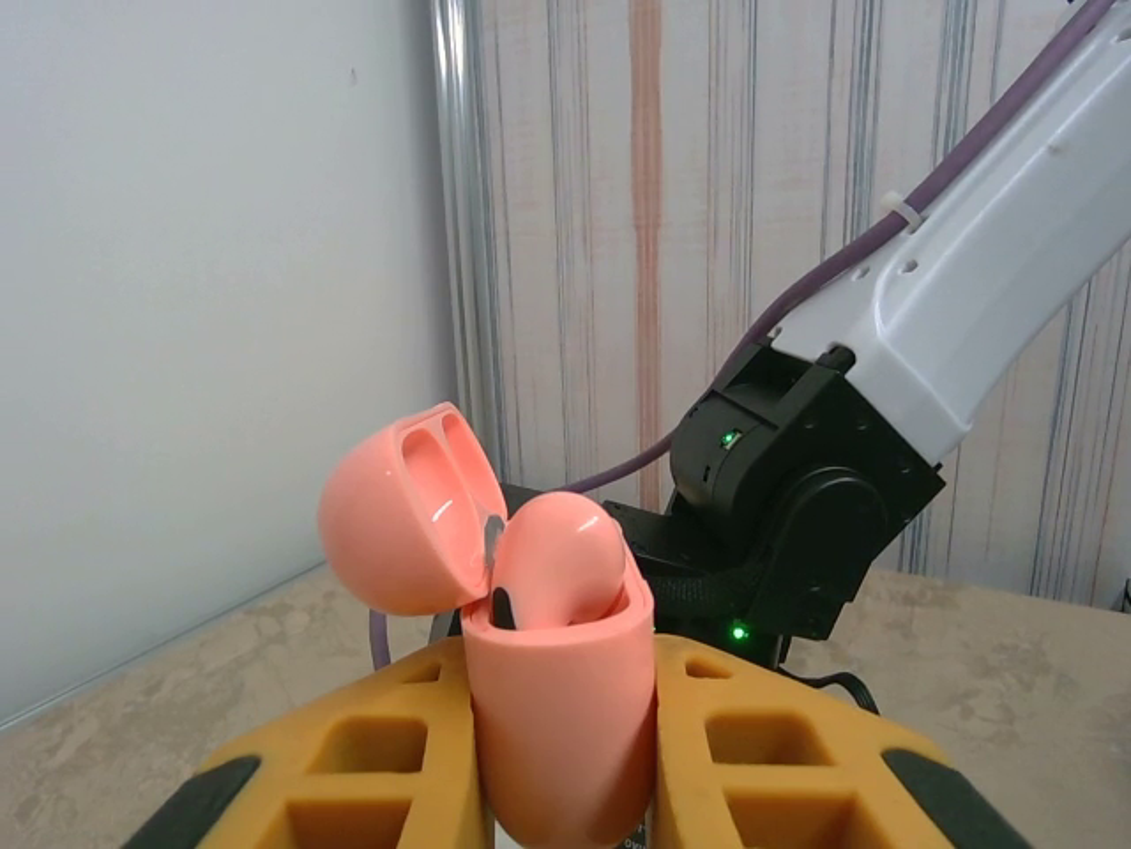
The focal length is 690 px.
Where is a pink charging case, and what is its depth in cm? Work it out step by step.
Location: (562, 697)
Endpoints: (392, 425), (645, 809)
Size in pixels = sqrt((645 - 392)^2 + (809 - 425)^2) = 460 px
Real size ≈ 4.7 cm
Depth = focal length * real size / size in pixels = 690 * 4.7 / 460 = 7.0 cm
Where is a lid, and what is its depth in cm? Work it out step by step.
Location: (410, 499)
Endpoints: (372, 438), (455, 605)
Size in pixels = sqrt((455 - 372)^2 + (605 - 438)^2) = 186 px
Real size ≈ 2.1 cm
Depth = focal length * real size / size in pixels = 690 * 2.1 / 186 = 7.8 cm
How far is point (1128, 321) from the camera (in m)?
0.585
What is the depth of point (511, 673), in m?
0.070
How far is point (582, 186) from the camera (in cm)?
81.8
